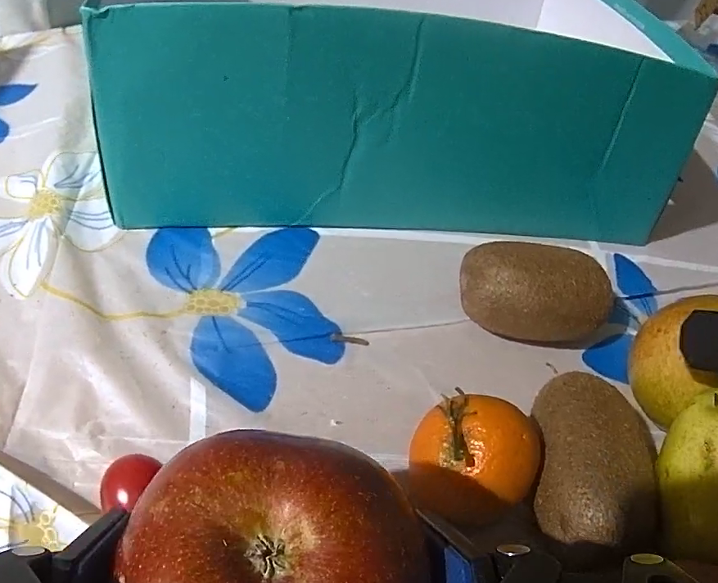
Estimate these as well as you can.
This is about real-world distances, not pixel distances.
(1) How far from point (658, 111) is point (250, 298)?
Solution: 20.7 centimeters.
(2) Can you tell me which is farther away, point (415, 335) or point (31, 143)?
Solution: Point (31, 143).
(3) Report the point-to-point distance between point (107, 147) and point (74, 25).
Solution: 29.3 centimeters.
(4) Is point (260, 129) more distant from the camera than 52 centimeters?
Solution: No.
